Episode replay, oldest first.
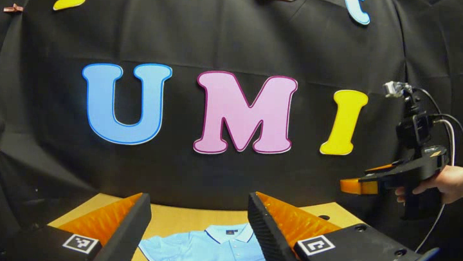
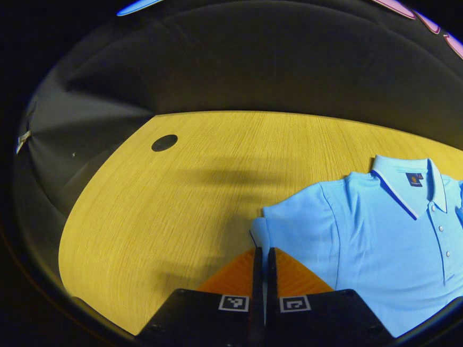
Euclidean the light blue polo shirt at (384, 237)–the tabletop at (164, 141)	37 centimeters
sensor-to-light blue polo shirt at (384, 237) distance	11 centimeters
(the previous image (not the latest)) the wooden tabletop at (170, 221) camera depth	71 centimeters
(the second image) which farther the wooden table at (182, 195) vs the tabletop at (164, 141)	The tabletop
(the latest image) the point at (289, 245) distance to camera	14 centimeters
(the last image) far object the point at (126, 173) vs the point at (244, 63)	The point at (126, 173)
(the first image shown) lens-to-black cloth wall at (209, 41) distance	64 centimeters
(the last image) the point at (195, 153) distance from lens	26 centimeters
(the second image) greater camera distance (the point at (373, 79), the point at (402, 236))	The point at (373, 79)
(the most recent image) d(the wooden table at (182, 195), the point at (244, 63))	24 centimeters
